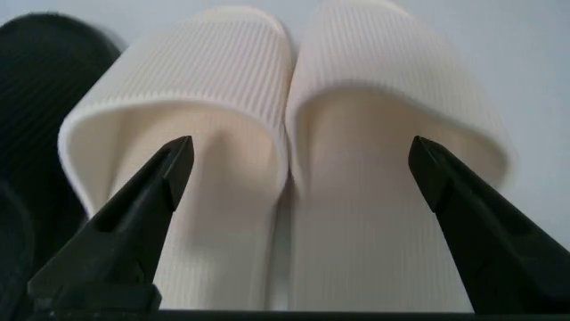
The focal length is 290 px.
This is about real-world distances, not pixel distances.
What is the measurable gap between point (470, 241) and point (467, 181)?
0.020 meters

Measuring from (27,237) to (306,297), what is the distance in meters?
0.136

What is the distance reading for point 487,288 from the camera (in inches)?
3.19

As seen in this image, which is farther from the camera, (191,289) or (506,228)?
(191,289)

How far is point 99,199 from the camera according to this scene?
5.43 inches

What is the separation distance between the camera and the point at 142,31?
23.6 cm

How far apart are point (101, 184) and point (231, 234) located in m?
0.068

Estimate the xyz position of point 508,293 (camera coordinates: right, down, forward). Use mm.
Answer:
(57, 34, 73)

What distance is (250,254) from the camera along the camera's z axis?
0.156 metres

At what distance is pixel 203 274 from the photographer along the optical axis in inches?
5.82

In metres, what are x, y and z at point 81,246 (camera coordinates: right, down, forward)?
(-0.049, 0.021, 0.070)

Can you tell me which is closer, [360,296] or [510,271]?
[510,271]

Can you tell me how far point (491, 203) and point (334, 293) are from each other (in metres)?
0.088

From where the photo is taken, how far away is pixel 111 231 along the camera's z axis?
3.11 inches

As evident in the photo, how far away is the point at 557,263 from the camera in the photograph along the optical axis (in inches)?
2.75

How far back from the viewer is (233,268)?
15.2 centimetres

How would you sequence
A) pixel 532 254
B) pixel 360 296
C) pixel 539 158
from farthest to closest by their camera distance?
pixel 539 158 > pixel 360 296 > pixel 532 254

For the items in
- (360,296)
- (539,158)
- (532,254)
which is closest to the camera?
(532,254)

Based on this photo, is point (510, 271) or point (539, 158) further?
point (539, 158)

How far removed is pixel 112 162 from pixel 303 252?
0.108 meters

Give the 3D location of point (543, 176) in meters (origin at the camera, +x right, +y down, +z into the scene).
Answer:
(0.176, 0.011, 0.194)

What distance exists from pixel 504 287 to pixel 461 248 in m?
0.019

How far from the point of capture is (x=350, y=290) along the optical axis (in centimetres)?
14.5
